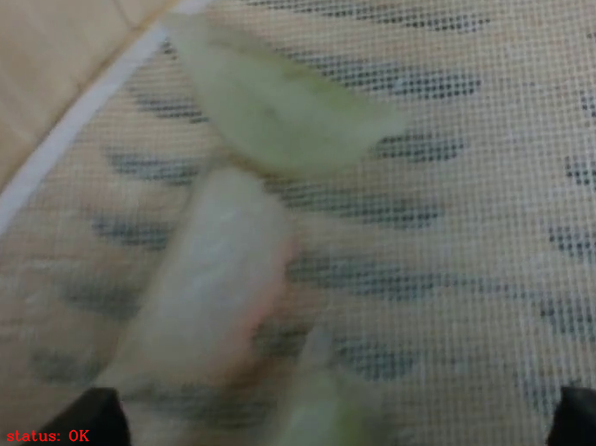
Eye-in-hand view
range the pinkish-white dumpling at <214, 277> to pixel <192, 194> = 1.7cm.
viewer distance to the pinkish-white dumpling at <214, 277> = 13.7cm.
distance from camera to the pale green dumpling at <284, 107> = 15.1cm.
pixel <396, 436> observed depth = 12.4cm.
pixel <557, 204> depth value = 13.8cm.
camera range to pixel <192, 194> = 14.4cm.
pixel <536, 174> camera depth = 14.1cm.
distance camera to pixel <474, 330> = 13.1cm.
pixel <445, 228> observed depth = 13.9cm.
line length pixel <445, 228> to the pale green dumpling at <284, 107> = 3.9cm.
